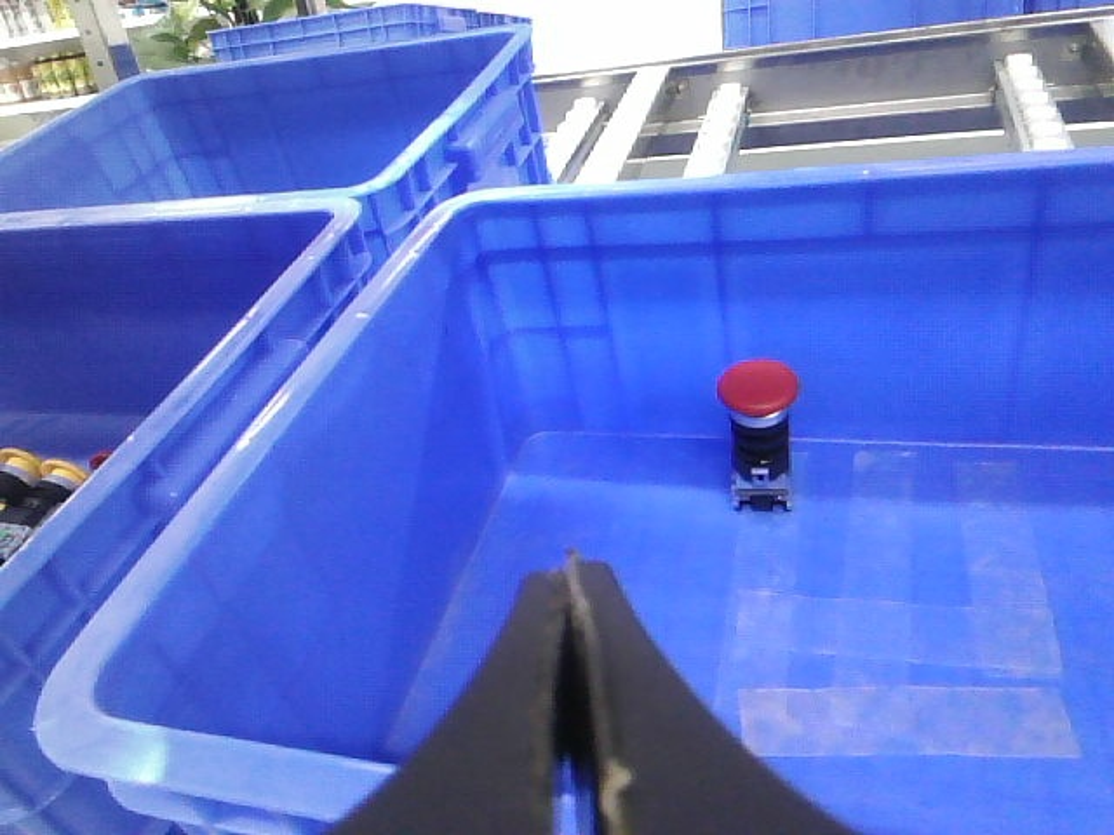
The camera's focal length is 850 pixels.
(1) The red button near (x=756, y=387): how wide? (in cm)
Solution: 3.8 cm
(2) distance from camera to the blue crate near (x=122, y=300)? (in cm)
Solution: 56.7 cm
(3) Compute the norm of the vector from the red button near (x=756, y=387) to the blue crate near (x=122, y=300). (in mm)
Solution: 413 mm
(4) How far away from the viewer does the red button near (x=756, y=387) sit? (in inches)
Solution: 16.6 in
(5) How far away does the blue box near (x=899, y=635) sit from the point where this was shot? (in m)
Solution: 0.386 m
